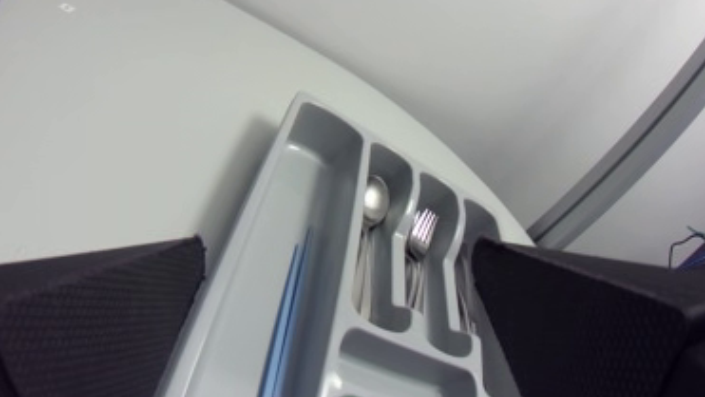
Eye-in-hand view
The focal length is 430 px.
The camera sees the fork seen at column 417, row 245 at a depth of 0.460 m.
The distance separating the surface at column 415, row 268 and the fork seen at column 417, row 245 is roughly 0.032 m.
Measured from the camera, the blue stick seen at column 280, row 331 is 0.297 m away.
